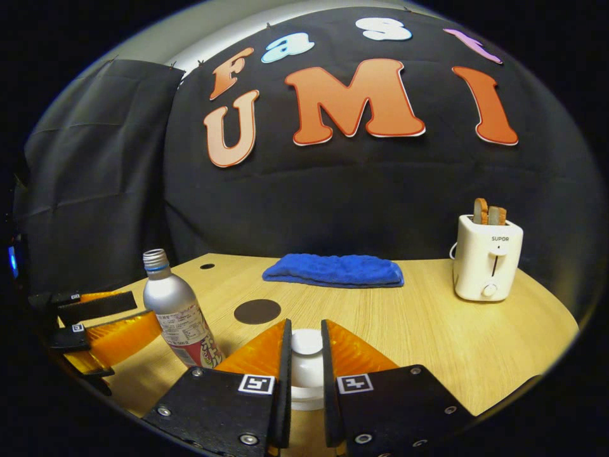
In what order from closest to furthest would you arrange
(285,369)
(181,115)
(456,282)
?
(285,369) < (456,282) < (181,115)

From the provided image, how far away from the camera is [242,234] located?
0.730 m

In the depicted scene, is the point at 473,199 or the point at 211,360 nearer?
the point at 211,360

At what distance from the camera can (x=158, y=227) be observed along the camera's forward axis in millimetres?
841

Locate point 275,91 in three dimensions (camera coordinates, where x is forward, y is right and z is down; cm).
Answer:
(53.1, -9.9, -53.1)

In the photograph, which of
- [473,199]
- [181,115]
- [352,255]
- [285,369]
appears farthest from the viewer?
[181,115]

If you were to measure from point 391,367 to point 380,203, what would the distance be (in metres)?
0.479

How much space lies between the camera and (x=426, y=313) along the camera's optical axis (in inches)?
10.89

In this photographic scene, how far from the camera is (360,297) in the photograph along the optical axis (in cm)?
38.3

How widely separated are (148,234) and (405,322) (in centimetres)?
107.1

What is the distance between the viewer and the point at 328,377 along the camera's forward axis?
7.2 centimetres

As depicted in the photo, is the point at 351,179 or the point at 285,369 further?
the point at 351,179

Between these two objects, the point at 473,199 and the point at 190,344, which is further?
the point at 473,199

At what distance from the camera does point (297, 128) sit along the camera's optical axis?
53.7 centimetres

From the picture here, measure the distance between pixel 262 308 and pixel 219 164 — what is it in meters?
0.622

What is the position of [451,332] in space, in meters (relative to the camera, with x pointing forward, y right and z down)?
(0.205, 0.225, 0.178)

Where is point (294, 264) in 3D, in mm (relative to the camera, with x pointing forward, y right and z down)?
(528, -28, 108)

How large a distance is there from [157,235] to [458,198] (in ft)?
4.025

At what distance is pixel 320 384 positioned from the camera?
77mm

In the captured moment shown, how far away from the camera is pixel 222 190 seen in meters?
0.715

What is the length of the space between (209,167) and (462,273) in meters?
0.899

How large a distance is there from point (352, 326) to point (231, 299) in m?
0.275

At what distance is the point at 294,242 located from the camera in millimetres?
651
